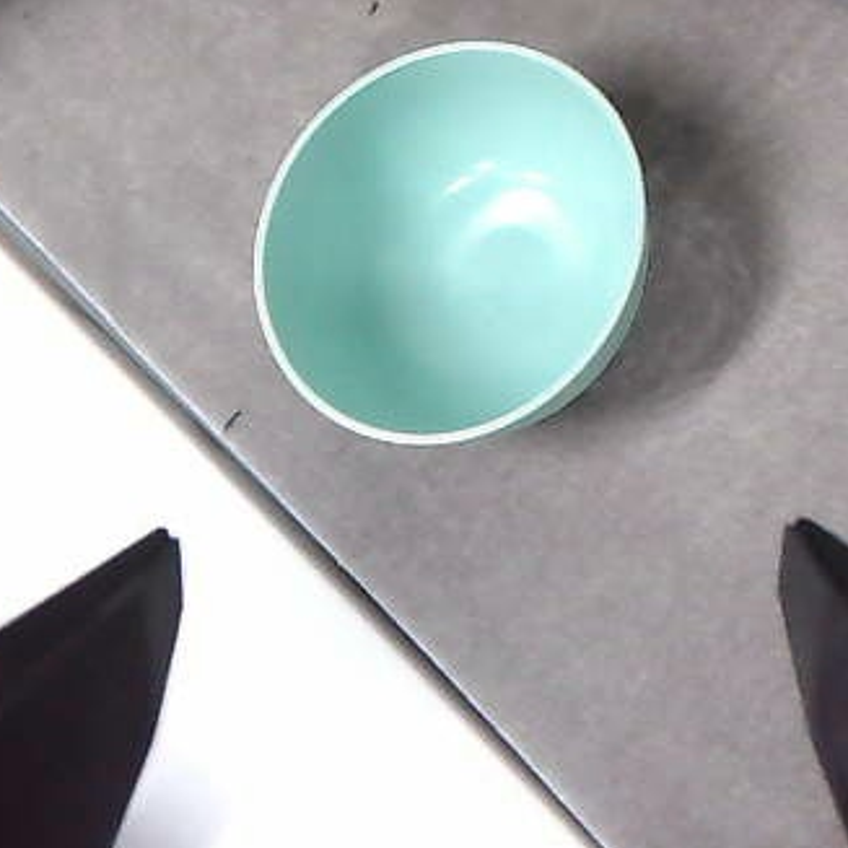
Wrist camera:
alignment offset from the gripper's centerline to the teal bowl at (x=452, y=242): left 1 centimetre, down 5 centimetres
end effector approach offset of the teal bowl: 26 centimetres
